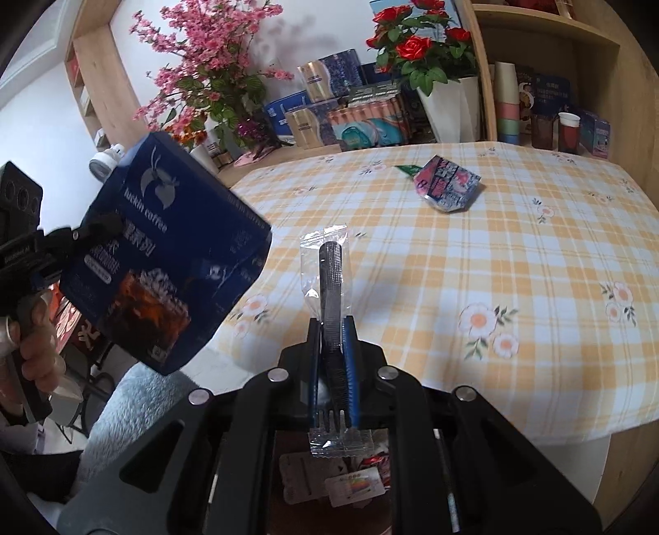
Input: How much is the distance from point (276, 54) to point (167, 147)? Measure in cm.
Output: About 110.3 cm
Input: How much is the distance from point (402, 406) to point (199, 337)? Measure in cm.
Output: About 17.3 cm
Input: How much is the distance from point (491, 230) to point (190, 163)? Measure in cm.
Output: About 33.9 cm
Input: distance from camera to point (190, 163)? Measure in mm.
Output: About 141 mm
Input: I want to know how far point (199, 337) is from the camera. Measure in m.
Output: About 0.179 m
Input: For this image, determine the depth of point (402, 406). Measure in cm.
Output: About 6.2 cm
